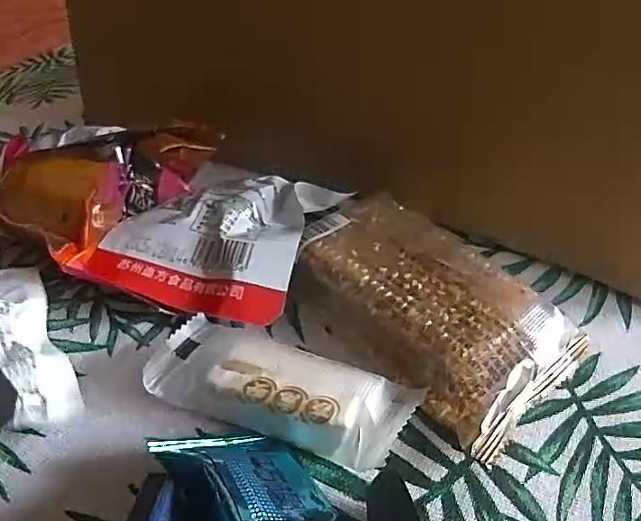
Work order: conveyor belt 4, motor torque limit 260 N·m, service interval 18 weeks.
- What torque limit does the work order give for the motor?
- The work order gives a motor torque limit of 260 N·m.
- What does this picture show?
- Several packaged snacks lie on a leaf-patterned cloth in front of a large brown panel.
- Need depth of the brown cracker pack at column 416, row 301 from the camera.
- roughly 15.1 cm
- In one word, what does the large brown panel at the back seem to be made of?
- Cardboard
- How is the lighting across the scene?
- The lighting is uneven, with the brown panel at the back in shadow and brighter patches on the items in front.
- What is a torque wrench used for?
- Tightening bolts to a set torque
